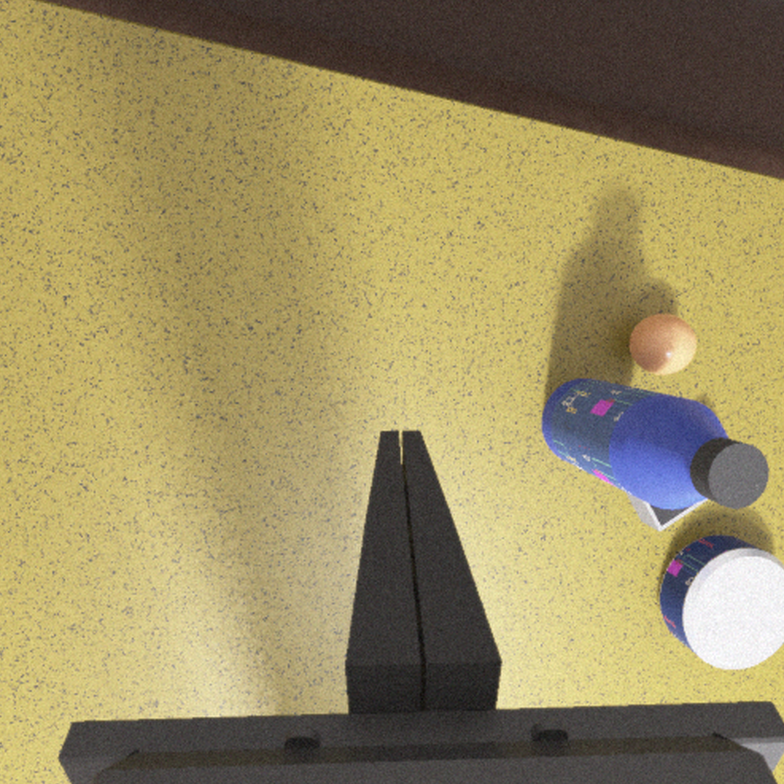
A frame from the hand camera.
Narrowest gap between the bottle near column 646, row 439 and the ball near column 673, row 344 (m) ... 0.020m
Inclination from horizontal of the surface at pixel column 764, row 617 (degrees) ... 0°
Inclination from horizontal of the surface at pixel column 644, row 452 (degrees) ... 61°
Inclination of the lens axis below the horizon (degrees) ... 78°
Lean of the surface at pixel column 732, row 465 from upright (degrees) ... 90°
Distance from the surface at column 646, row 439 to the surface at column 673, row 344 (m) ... 0.105m
